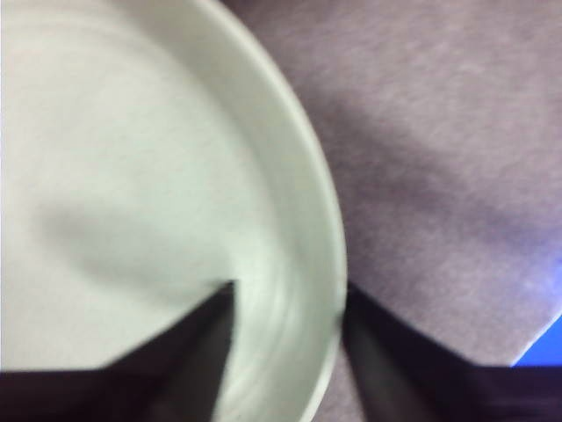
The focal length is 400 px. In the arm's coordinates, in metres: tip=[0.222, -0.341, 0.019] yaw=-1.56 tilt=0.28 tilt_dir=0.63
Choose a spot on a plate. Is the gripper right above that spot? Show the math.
Plate: at (167, 176)
Spot straight below the gripper: (287, 292)
Offset right in the image ≈ -0.039 m
Offset up in the image ≈ 0.038 m
Image right, in the arm's axes = (cos(yaw), sin(yaw)) = (cos(-1.56), sin(-1.56)) = (0.011, -1.000)
Image up, in the arm's axes = (-sin(yaw), cos(yaw)) = (1.000, 0.011)
Move = offset right × image right + offset up × image up = -0.039 × (0.011, -1.000) + 0.038 × (1.000, 0.011) = (0.038, 0.039) m
New position = tip + move = (0.222, -0.341) + (0.038, 0.039) = (0.260, -0.302) m
Distance to move = √(0.038² + 0.039²) = 0.054 m
Lined up (within 0.02 m)? 0.054 ≥ 0.02, so no
